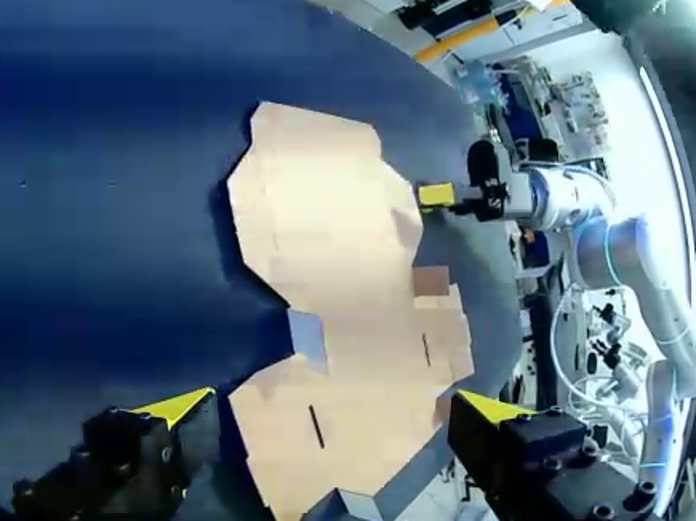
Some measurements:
Could you estimate how far pixel column 301, row 322 is from the camera?
[A] 73 inches [B] 11 inches [C] 20 inches [D] 38 inches

[B] 11 inches

Need depth of pixel column 111, row 274 from the camera.
[A] 1 inch [B] 7 inches [C] 4 inches [D] 2 inches

[B] 7 inches

Which is nearest the camera out of pixel column 487, row 413 and pixel column 608, row 357?
[A] pixel column 487, row 413 [B] pixel column 608, row 357

[A] pixel column 487, row 413

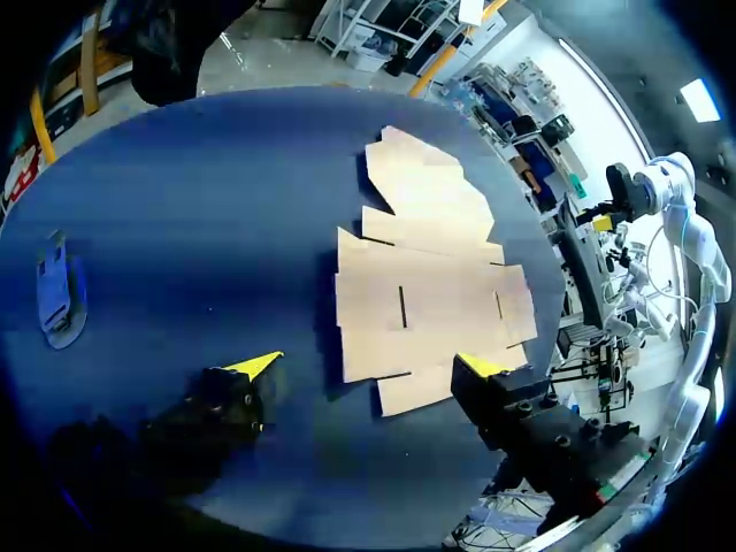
Could you estimate how far pixel column 312, row 307 is from the camera?
[A] 36 inches [B] 4 inches [C] 8 inches [D] 17 inches

[C] 8 inches

Need depth of pixel column 441, row 430 from the camera.
[A] 2 inches [B] 8 inches [C] 4 inches [D] 16 inches

[B] 8 inches

Which is nearest the camera out of pixel column 390, row 179 and pixel column 244, row 167?
[A] pixel column 244, row 167 [B] pixel column 390, row 179

[A] pixel column 244, row 167

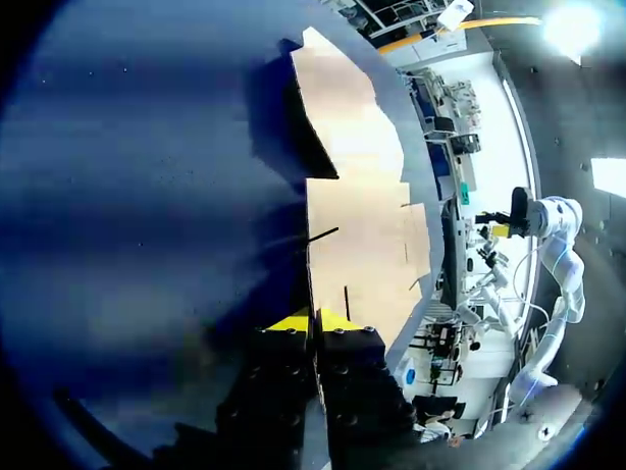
Could you estimate how far pixel column 214, row 80 is from the camera?
[A] 6 inches [B] 4 inches

[B] 4 inches

Need depth of pixel column 404, row 290 from the camera.
[A] 23 inches [B] 16 inches [C] 11 inches

[C] 11 inches

Which is nearest the camera out of pixel column 174, row 128 and pixel column 325, row 63?
[A] pixel column 325, row 63 [B] pixel column 174, row 128

[B] pixel column 174, row 128

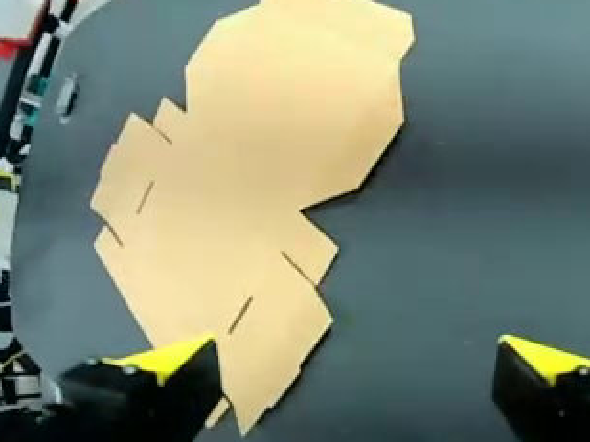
Could you estimate how far pixel column 209, row 439 is from the camera?
[A] 14 inches [B] 24 inches [C] 8 inches

[A] 14 inches

Need depth of pixel column 332, row 324 from the camera.
[A] 8 inches [B] 12 inches

[B] 12 inches

Which is nearest the camera out of pixel column 567, row 16 and pixel column 209, row 106?
[A] pixel column 567, row 16 [B] pixel column 209, row 106

[A] pixel column 567, row 16

